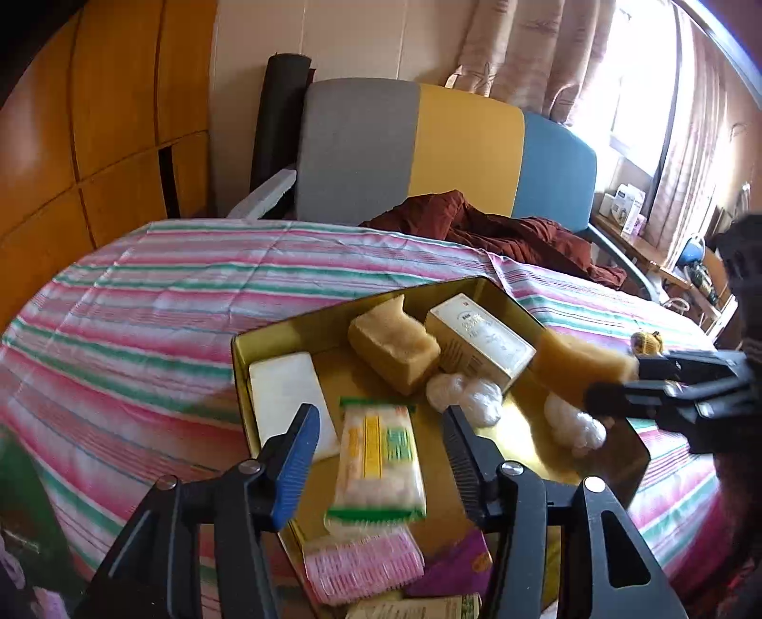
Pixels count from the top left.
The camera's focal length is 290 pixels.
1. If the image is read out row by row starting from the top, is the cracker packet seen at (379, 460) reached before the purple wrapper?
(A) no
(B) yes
B
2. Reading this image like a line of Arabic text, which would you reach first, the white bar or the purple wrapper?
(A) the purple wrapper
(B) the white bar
A
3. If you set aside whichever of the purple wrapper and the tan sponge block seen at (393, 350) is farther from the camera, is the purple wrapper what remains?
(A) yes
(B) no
A
